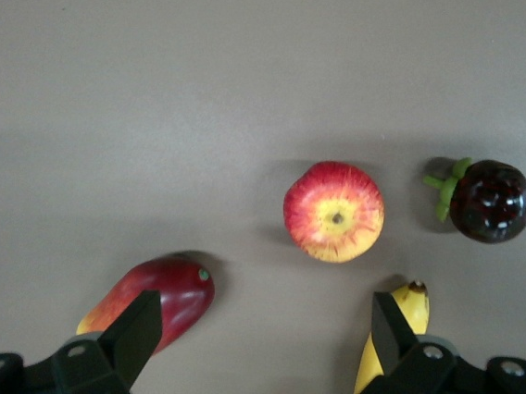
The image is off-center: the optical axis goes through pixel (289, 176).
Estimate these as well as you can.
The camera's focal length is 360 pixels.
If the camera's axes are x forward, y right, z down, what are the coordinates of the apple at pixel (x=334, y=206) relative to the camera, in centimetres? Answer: [24.5, 3.1, 2.1]
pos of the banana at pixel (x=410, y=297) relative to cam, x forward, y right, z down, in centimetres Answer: [28.0, 9.5, 9.5]
